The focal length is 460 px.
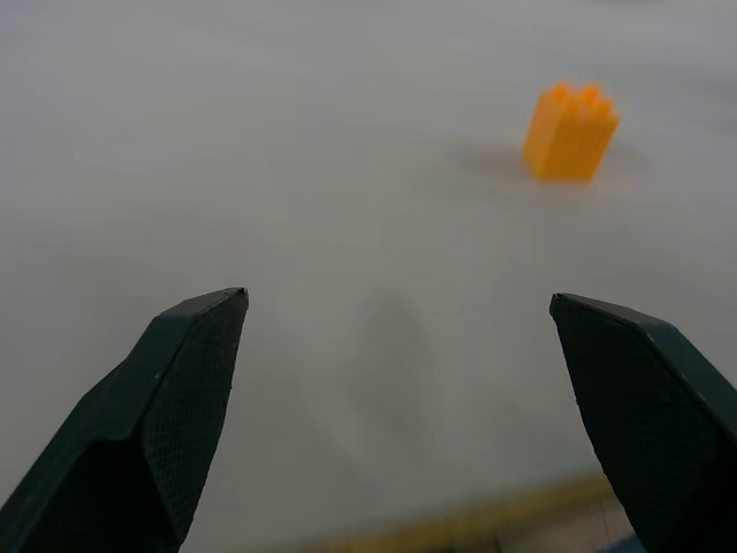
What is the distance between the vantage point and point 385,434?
0.128 m

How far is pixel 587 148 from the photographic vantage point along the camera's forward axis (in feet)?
0.740

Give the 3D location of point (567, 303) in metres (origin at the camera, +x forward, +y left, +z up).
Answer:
(0.096, -0.042, -0.005)

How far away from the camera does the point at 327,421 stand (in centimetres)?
12.9

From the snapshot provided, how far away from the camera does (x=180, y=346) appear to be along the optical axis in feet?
0.222

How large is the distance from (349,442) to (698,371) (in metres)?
0.086

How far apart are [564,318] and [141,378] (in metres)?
0.082

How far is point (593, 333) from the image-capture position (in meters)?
0.085

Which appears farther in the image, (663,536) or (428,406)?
(428,406)

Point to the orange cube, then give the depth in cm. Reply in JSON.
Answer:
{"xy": [569, 130], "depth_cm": 22.2}

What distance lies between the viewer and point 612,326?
0.079 meters

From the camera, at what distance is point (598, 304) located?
93mm

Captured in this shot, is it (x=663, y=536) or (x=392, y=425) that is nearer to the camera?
(x=663, y=536)

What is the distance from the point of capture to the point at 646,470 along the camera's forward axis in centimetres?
6.9

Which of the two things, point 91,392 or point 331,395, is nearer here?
point 91,392

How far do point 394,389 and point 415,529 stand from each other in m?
0.039

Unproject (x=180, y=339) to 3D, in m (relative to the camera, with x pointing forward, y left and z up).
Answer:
(0.069, 0.029, -0.009)
